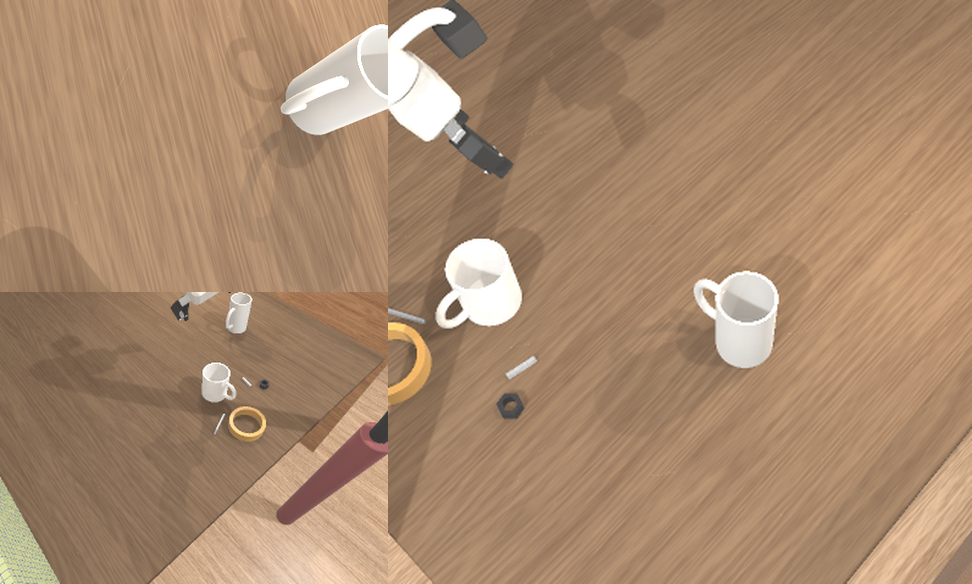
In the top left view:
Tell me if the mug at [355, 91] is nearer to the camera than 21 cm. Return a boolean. False
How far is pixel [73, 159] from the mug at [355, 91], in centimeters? 23.8 cm.
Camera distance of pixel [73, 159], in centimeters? 33.5 cm.
